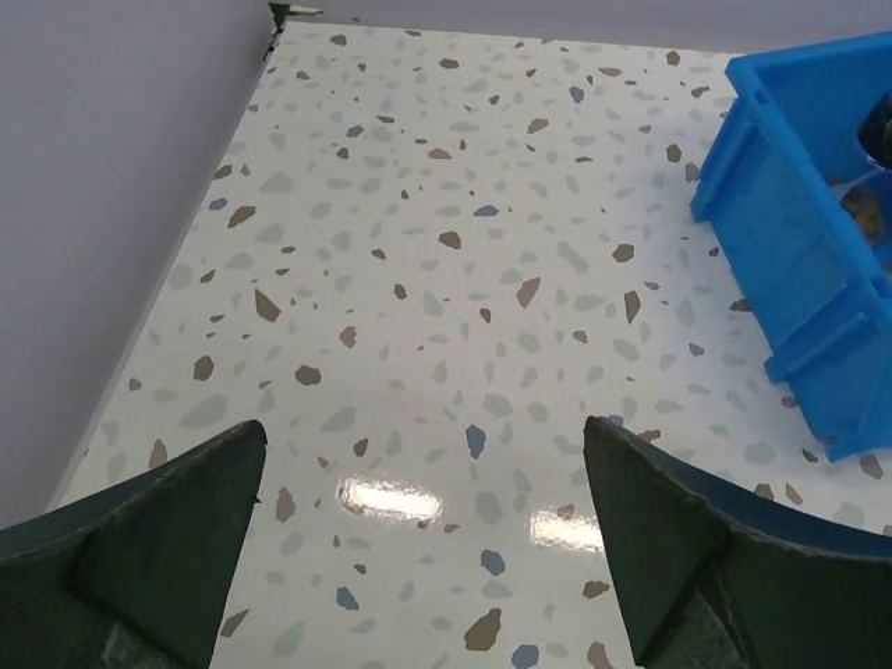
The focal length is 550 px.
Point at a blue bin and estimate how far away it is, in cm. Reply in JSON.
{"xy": [813, 279], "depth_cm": 30.8}
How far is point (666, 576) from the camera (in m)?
0.094
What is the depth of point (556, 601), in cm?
30.6
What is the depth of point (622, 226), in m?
0.418
